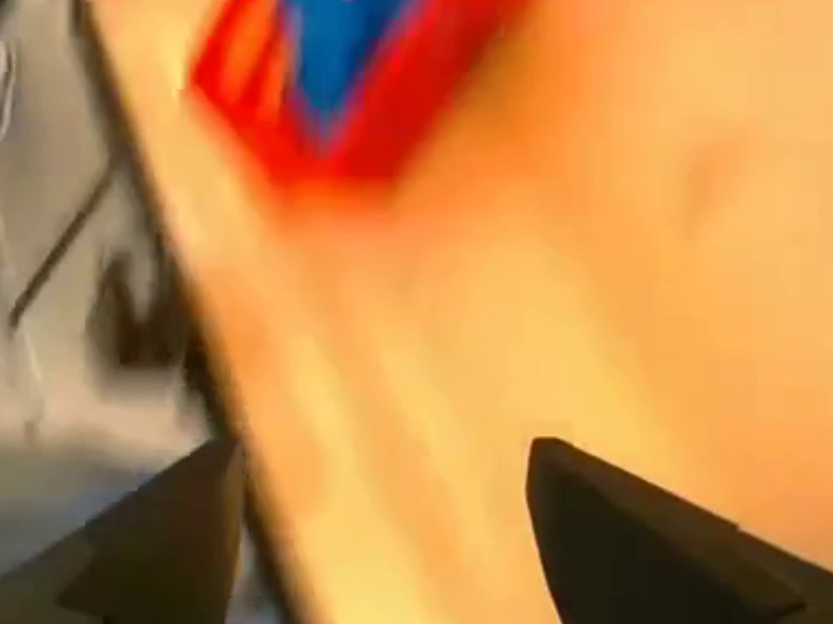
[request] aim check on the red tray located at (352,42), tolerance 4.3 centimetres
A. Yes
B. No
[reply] B
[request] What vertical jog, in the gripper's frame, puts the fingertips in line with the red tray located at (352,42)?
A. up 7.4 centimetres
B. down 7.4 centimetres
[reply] A
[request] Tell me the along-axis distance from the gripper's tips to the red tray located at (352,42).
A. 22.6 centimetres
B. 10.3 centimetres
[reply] A
